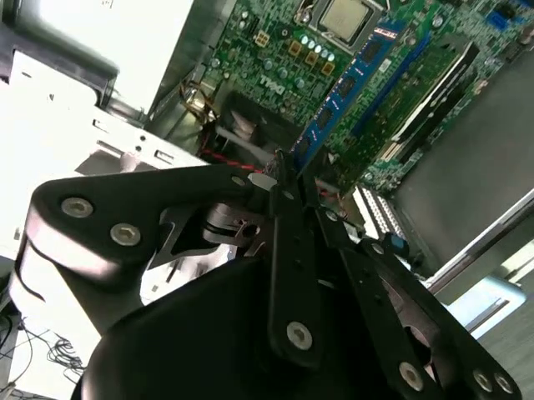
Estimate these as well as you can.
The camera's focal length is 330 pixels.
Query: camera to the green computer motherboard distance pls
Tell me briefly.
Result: Around 31.0 cm.
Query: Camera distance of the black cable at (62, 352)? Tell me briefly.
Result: About 171.8 cm.
